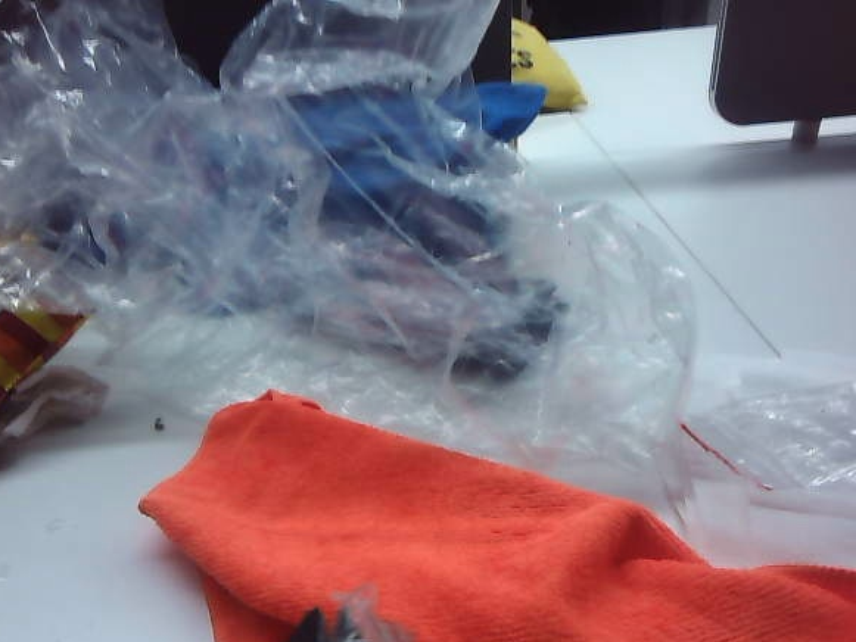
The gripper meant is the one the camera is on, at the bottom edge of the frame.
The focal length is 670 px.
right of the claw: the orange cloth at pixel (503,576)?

yes

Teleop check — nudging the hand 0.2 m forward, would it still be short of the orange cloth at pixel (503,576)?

no

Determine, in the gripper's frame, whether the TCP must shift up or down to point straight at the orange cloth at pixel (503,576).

down

